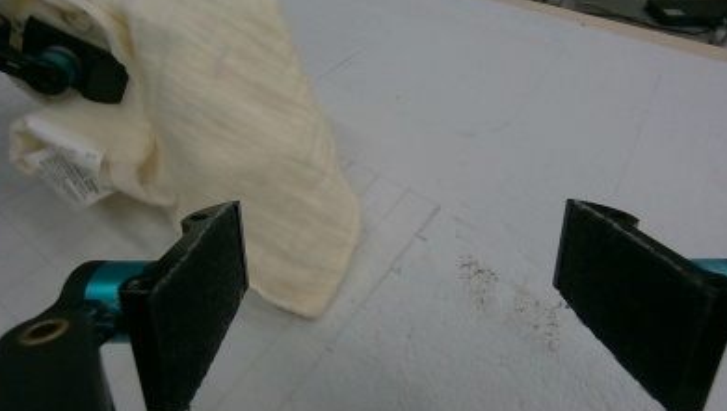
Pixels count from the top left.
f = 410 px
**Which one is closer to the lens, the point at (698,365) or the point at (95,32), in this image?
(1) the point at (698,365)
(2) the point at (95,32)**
(1)

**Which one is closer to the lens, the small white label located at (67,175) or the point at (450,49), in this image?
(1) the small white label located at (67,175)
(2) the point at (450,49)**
(1)

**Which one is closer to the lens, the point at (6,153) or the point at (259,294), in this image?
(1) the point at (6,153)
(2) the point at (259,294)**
(2)

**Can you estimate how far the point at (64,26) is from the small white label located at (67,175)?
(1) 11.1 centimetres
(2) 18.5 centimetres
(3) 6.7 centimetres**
(3)

